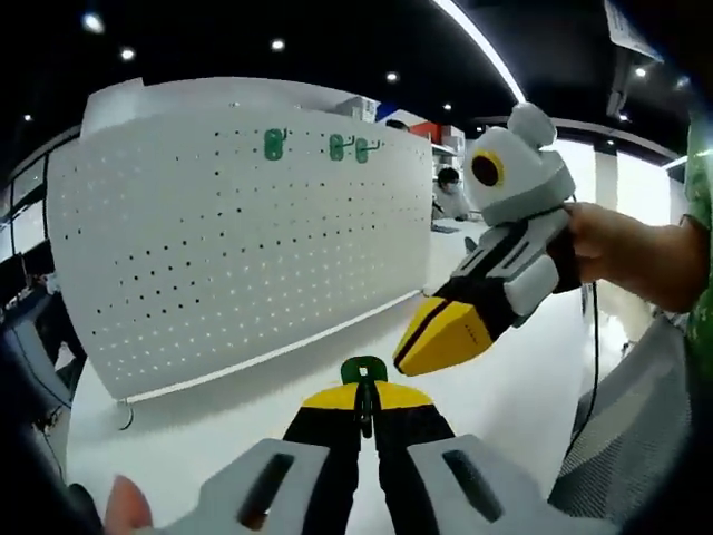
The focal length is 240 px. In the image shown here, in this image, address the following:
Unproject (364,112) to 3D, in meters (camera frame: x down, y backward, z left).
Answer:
(-1.989, -2.423, -0.029)

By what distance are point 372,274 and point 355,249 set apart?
0.233ft

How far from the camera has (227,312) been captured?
283mm

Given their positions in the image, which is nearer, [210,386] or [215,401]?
[215,401]

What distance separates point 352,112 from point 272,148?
2.645 metres

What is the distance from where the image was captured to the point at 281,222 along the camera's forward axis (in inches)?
12.05

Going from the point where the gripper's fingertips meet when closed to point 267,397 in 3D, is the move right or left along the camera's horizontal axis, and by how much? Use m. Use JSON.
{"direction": "left", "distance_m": 0.124}

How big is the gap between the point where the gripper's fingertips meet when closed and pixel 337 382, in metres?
0.207

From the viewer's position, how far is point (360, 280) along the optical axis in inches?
17.14

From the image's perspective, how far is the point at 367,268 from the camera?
439mm

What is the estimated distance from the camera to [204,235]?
23.9cm

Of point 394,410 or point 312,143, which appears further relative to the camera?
point 312,143

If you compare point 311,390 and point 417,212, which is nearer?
point 311,390

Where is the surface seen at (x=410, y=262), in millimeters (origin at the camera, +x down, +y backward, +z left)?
(-24, -527, -109)

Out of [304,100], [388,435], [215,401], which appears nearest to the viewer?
[388,435]

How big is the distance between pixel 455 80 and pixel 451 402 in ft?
13.501

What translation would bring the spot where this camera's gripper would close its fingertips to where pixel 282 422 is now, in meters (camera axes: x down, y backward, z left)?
(0.129, -0.105, 0.093)

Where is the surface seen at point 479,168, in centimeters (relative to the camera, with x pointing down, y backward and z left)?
(-7.1, -13.5, -8.0)

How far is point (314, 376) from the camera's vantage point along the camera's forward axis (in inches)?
12.34

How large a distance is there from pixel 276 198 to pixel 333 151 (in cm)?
11.8

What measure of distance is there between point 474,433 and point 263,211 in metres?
0.382

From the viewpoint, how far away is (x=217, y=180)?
231 mm

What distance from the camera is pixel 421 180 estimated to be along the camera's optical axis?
48.2 centimetres

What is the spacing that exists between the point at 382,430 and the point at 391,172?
43.2 cm

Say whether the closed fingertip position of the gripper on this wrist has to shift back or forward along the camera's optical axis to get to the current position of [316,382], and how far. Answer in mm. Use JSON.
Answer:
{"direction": "forward", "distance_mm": 175}

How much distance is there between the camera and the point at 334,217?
36.2cm

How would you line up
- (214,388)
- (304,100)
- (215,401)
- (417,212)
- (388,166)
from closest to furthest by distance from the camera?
(215,401), (214,388), (388,166), (417,212), (304,100)
